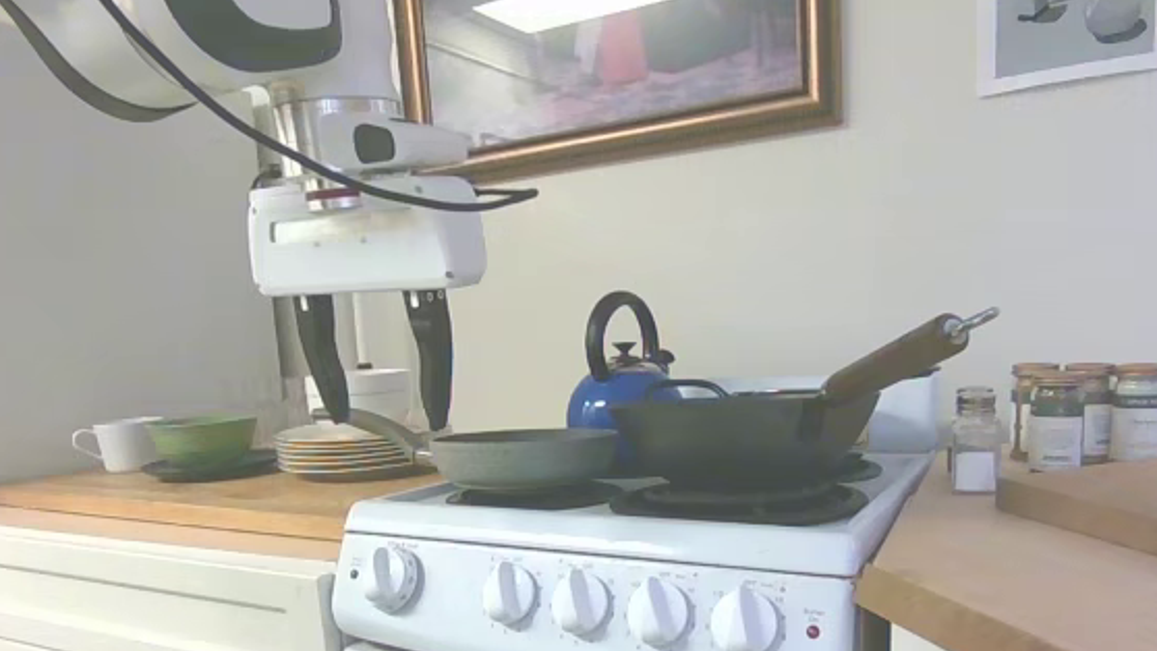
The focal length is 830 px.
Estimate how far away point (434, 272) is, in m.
0.542
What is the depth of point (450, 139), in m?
0.540
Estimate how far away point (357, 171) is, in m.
0.531
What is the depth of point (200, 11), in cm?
43.5
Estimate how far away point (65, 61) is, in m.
0.492
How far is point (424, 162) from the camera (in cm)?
52.1
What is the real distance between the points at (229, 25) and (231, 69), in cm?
2.6
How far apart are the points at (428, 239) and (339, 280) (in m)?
0.089
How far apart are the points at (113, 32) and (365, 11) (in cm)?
14.6
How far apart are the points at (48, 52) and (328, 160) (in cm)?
16.6
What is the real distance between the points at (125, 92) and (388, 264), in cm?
18.1
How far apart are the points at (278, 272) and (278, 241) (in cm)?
2.3
